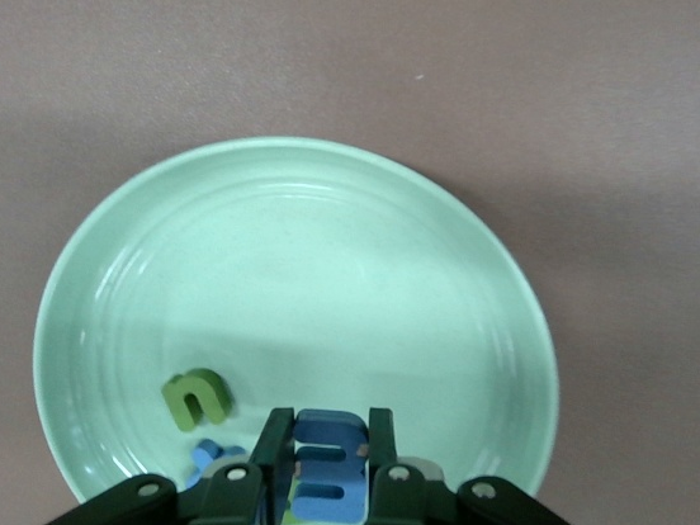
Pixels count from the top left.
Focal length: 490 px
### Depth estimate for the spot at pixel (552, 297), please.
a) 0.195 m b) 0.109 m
a)

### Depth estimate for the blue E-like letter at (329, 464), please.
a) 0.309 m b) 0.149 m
b)

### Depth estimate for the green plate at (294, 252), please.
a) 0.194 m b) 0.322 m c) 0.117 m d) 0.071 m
a)

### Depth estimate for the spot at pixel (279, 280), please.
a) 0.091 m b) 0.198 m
b)

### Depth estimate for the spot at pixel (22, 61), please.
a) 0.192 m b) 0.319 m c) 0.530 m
a)

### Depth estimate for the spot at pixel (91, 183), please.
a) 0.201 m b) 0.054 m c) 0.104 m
a)

